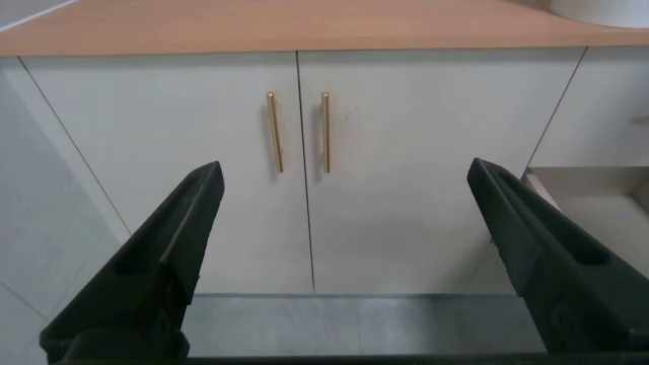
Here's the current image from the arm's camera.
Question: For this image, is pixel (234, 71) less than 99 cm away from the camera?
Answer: yes

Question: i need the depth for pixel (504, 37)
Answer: 44.8 cm

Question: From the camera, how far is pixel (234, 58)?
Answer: 47.4 cm

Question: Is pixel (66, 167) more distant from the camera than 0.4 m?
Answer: yes

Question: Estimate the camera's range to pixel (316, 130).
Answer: 56.0 cm

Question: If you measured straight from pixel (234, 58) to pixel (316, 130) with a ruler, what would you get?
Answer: 17.0 cm

